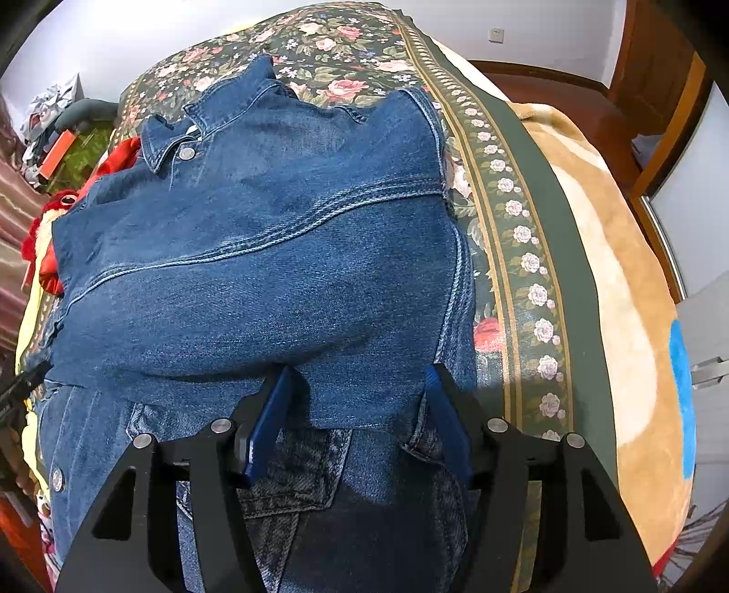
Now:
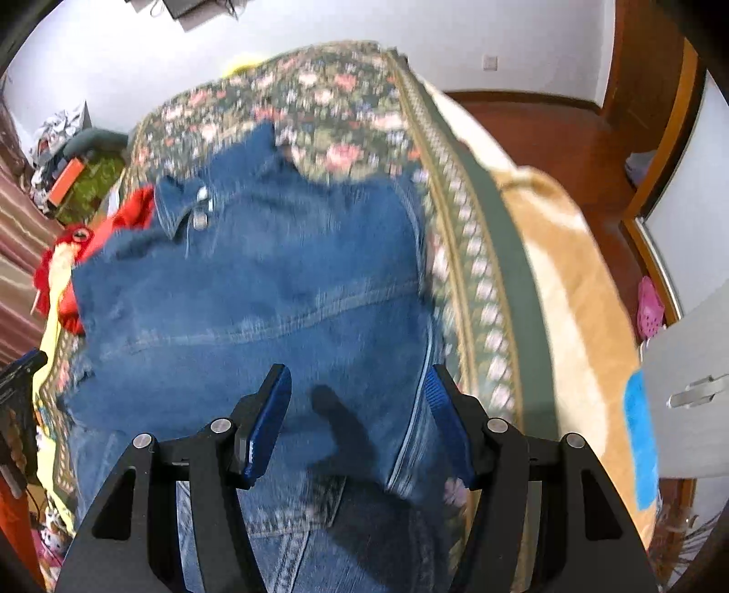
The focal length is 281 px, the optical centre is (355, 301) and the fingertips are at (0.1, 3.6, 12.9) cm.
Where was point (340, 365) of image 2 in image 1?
[345, 278]
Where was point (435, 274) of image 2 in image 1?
[457, 190]
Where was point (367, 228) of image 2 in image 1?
[376, 136]
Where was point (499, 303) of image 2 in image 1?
[532, 225]
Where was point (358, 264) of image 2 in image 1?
[367, 171]
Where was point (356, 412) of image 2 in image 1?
[366, 346]
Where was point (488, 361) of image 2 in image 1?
[525, 288]
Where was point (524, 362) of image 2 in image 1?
[567, 293]
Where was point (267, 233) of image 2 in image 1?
[260, 157]
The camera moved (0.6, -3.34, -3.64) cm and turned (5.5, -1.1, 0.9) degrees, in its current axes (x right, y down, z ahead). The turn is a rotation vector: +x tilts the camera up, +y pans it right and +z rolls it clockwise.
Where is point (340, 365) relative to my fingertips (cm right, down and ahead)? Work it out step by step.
Same point in image 1: (345, 278)
Lens distortion: small
Without the rotation = (345, 278) rotated by (-5.5, 1.1, -0.9) degrees = (350, 305)
Parallax in y = 305 - 365 = -60 px
Pixels from centre = 305 - 301 = 4 px
Depth = (focal length · move down - pixels from centre · move ahead) / parallax = (281 · (-3.34) - 4 · (-3.64)) / (-60) = (-938.54 - (-14.56)) / (-60) = -923.98 / (-60) = 15.4 cm
Right of the camera = (x - centre x) · depth / focal length = (340 - 355) · 15.4 / 281 = -0.8 cm
Down from the camera = (y - centre y) · depth / focal length = (365 - 301) · 15.4 / 281 = 3.5 cm
From the fingertips = (right, down, depth) - fingertips = (-0.8, 3.5, 15.4) - (0.1, 3.6, 12.9) = (-0.9, -0.1, 2.5) cm
If I closed now, would that point be between the fingertips? no
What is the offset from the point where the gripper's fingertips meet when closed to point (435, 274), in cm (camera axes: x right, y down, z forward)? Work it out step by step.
Same point in image 1: (457, 190)
Lens distortion: too large to triangulate
Estimated depth ≈ 19.7 cm
Right of the camera ≈ 5.8 cm
Down from the camera ≈ -1.9 cm
From the fingertips = (right, down, depth) - fingertips = (5.8, -1.9, 19.7) - (0.1, 3.6, 12.9) = (5.7, -5.5, 6.8) cm
If I closed now, would that point be between the fingertips? no
